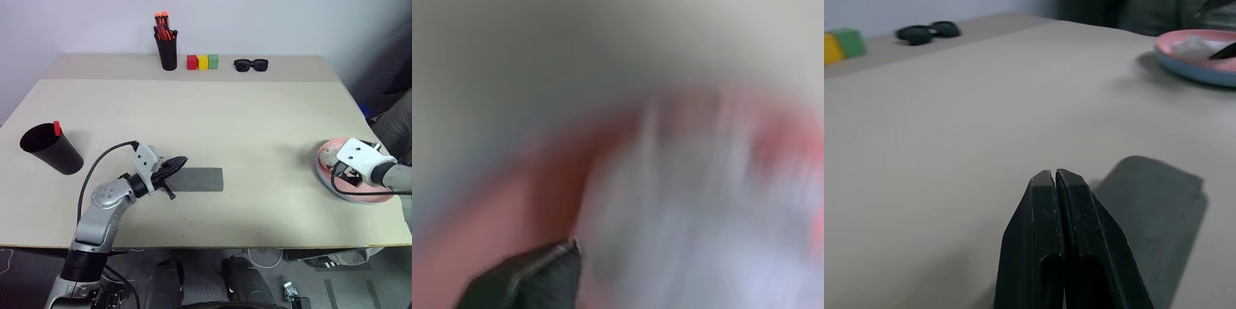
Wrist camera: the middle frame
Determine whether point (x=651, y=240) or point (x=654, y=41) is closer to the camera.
point (x=651, y=240)
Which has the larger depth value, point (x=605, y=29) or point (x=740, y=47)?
point (x=740, y=47)
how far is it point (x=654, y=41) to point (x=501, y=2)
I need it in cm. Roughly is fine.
4 cm
